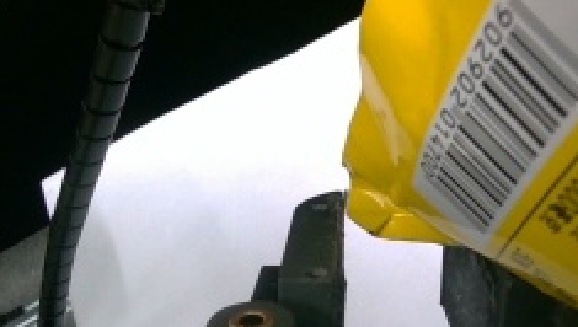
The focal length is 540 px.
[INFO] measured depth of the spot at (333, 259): 3.4 inches.
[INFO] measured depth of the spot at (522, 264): 2.9 inches.
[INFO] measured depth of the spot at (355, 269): 10.9 inches.
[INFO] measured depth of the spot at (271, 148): 14.5 inches.
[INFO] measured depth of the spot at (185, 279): 12.1 inches.
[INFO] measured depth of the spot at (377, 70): 3.5 inches.
